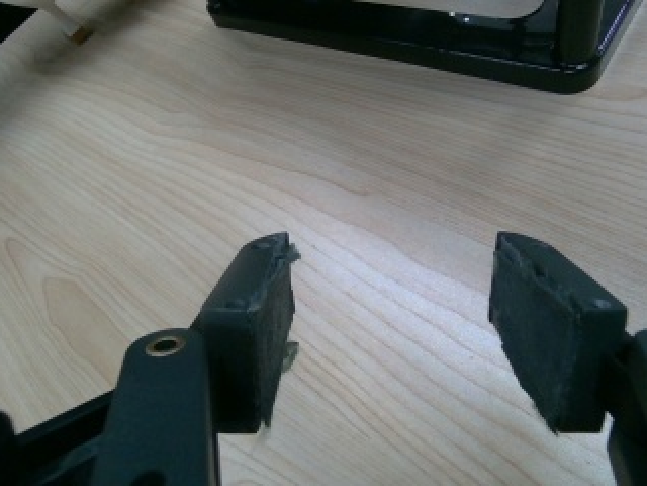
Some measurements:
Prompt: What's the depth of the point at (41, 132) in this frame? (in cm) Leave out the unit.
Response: 35.0

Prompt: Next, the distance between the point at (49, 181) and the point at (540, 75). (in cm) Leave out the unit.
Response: 31.3

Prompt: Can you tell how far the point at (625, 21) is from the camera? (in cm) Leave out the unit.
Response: 19.0

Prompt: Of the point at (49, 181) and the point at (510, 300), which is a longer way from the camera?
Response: point at (49, 181)

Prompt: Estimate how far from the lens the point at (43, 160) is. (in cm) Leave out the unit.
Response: 33.0

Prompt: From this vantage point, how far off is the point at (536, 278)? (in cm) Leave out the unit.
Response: 7.9

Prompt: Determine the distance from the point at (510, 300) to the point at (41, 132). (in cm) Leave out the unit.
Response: 37.6

